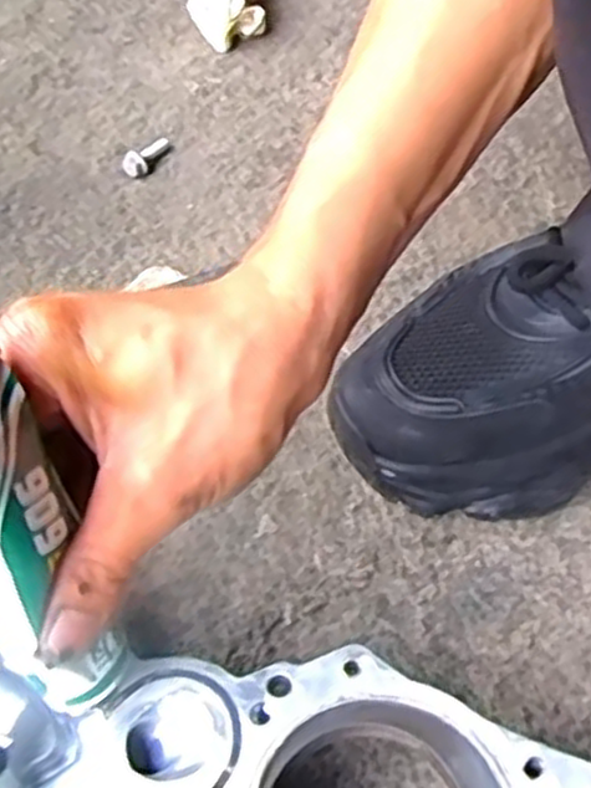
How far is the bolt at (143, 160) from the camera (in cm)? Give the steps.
Edges: (121, 167), (172, 146)
Real size ~ 3.4 cm
Size in the image = sqrt((172 - 121)**2 + (167 - 146)**2) = 55 px
Focal length ~ 880 px
Depth = focal length * real size / size in the image = 880 * 3.4 / 55 = 54.4 cm
